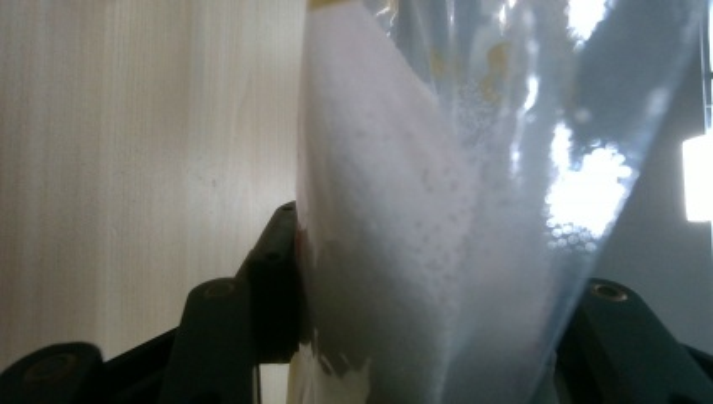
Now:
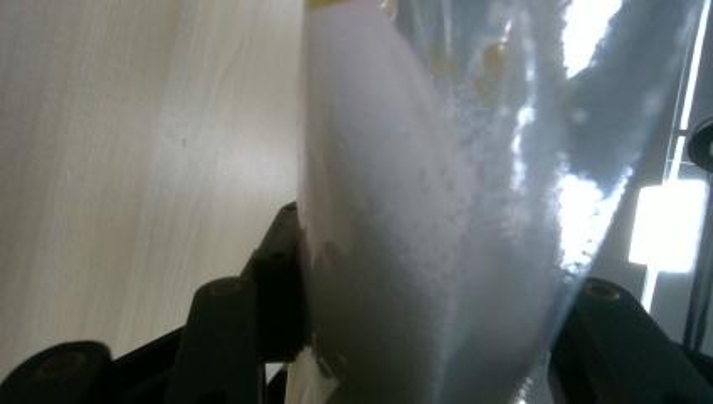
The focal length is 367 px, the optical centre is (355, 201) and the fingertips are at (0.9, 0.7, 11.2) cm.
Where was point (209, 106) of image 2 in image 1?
[231, 145]
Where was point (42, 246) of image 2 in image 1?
[102, 304]
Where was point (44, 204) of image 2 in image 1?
[97, 264]
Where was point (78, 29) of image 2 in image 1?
[101, 93]
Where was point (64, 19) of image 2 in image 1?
[88, 86]
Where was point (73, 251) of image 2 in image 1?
[129, 305]
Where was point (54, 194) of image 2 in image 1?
[104, 253]
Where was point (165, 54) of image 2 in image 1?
[182, 102]
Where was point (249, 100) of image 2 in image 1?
[267, 132]
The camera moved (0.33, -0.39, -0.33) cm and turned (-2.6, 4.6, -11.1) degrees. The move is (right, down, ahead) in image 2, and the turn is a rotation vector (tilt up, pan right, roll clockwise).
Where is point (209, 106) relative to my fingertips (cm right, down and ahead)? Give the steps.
Match in image 1: (231, 145)
Lens distortion: small
With the camera's turn undone = (231, 145) rotated by (2.6, -4.6, 11.1) degrees = (211, 99)
Disparity in y = 99 - 106 = -7 px, too small to triangulate
Estimated depth ~ 24.2 cm
Right of the camera = (x - centre x) * depth / focal length = (209 - 355) * 24.2 / 367 = -9.6 cm
Down from the camera = (y - centre y) * depth / focal length = (106 - 201) * 24.2 / 367 = -6.3 cm
From the fingertips = (right, down, depth) - fingertips = (-9.6, -6.3, 24.2) - (0.9, 0.7, 11.2) = (-10.5, -7.0, 13.0) cm
Between the fingers? no
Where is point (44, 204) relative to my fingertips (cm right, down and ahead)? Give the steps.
Match in image 1: (97, 264)
Lens distortion: small
With the camera's turn undone = (97, 264) rotated by (2.6, -4.6, 11.1) degrees = (45, 194)
Disparity in y = 194 - 204 = -10 px
Pixels from centre = 194 - 201 = -7 px
Depth = (focal length * move down - pixels from centre * move ahead) / disparity = (367 * (-0.39) - (-7) * (-0.33)) / (-10) = (-143.13 - 2.31) / (-10) = -145.44 / (-10) = 14.5 cm
Right of the camera = (x - centre x) * depth / focal length = (44 - 355) * 14.5 / 367 = -12.3 cm
Down from the camera = (y - centre y) * depth / focal length = (204 - 201) * 14.5 / 367 = 0.1 cm
From the fingertips = (right, down, depth) - fingertips = (-12.3, 0.1, 14.5) - (0.9, 0.7, 11.2) = (-13.2, -0.6, 3.3) cm
Between the fingers? no
